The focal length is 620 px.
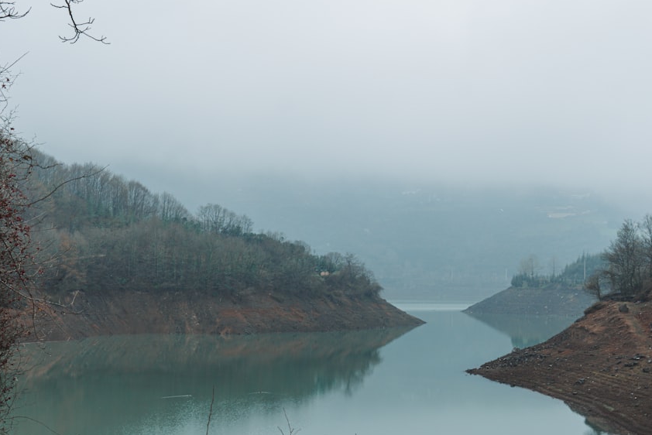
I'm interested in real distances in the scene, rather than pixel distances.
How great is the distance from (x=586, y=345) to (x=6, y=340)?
41.9 metres

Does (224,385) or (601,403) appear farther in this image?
(224,385)

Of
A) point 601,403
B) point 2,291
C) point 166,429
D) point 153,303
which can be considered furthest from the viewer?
point 153,303

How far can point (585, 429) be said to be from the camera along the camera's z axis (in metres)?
26.0

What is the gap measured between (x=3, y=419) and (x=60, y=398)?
29.8 meters

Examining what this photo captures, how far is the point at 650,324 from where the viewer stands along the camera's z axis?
38513 millimetres

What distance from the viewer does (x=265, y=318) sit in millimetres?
78731

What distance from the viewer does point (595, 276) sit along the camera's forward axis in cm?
6478

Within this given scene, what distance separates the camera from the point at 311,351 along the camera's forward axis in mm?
58817

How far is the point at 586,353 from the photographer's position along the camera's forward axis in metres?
39.1

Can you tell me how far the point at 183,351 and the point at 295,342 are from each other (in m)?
15.6

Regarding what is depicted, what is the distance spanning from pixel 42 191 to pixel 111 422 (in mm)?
25630

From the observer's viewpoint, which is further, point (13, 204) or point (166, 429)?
point (166, 429)

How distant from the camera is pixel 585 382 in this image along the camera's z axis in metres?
34.0

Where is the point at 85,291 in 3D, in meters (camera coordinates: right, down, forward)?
(-27.05, 8.32, 69.59)

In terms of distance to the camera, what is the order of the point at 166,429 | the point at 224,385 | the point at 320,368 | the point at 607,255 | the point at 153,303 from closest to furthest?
1. the point at 166,429
2. the point at 224,385
3. the point at 320,368
4. the point at 607,255
5. the point at 153,303

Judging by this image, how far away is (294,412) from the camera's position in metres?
30.1

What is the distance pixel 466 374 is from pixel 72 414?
1082 inches

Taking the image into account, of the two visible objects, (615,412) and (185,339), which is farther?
(185,339)

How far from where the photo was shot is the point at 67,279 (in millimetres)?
65719

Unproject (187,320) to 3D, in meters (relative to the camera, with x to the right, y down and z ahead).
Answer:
(-16.64, 12.44, 74.53)

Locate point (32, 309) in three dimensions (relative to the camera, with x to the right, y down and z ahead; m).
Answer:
(-1.91, 0.60, 4.02)

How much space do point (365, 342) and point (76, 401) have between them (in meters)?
42.8
